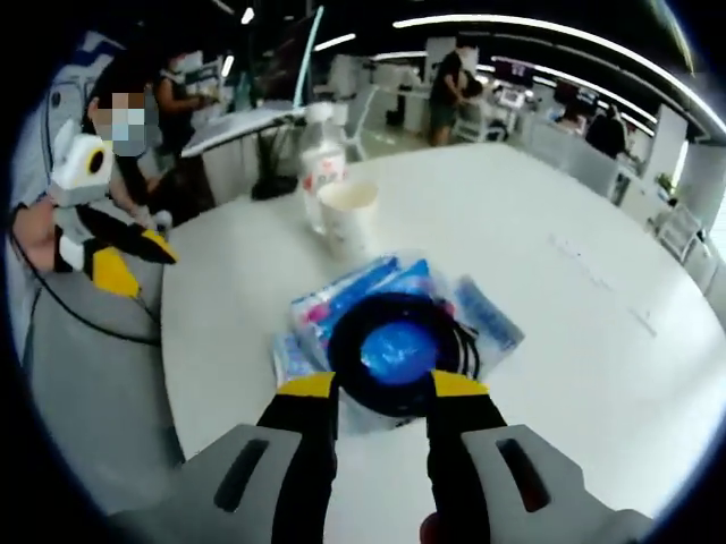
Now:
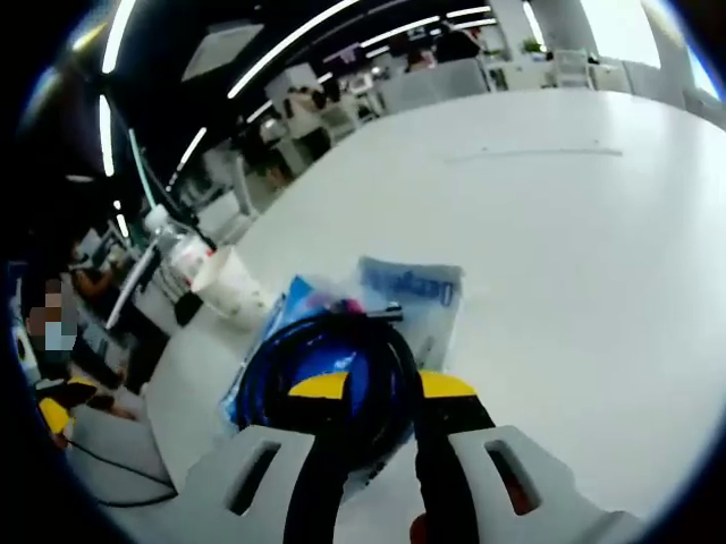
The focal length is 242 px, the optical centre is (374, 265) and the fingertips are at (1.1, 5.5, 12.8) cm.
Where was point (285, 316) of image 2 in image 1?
[394, 280]
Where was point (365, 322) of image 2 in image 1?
[457, 328]
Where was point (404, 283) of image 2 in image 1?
[486, 318]
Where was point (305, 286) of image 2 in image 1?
[426, 270]
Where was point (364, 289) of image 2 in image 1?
[456, 300]
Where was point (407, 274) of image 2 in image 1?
[492, 315]
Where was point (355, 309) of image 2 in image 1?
[450, 313]
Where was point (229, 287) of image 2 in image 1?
[357, 223]
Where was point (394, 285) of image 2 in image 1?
[479, 313]
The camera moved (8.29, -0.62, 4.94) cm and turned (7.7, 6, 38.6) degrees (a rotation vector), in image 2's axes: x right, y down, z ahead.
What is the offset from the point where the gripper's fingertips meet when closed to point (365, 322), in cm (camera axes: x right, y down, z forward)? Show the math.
Match in image 1: (457, 328)
Lens distortion: too large to triangulate
Depth by eye ≈ 14.6 cm
Right of the camera = (x − centre x) × depth ÷ focal length = (365 − 374) × 14.6 ÷ 242 = -0.5 cm
Down from the camera = (y − centre y) × depth ÷ focal length = (322 − 265) × 14.6 ÷ 242 = 3.4 cm
From the fingertips = (right, down, depth) − fingertips = (-0.5, 3.4, 14.6) − (1.1, 5.5, 12.8) = (-1.6, -2.1, 1.8) cm
If I closed now, would that point be between the fingertips? no
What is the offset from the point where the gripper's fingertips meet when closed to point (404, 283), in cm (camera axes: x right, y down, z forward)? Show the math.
Match in image 1: (486, 318)
Lens distortion: too large to triangulate
Depth by eye ≈ 16.7 cm
Right of the camera = (x − centre x) × depth ÷ focal length = (404 − 374) × 16.7 ÷ 242 = 2.1 cm
Down from the camera = (y − centre y) × depth ÷ focal length = (283 − 265) × 16.7 ÷ 242 = 1.2 cm
From the fingertips = (right, down, depth) − fingertips = (2.1, 1.2, 16.7) − (1.1, 5.5, 12.8) = (1.0, -4.3, 3.9) cm
If I closed now, would that point be between the fingertips? no
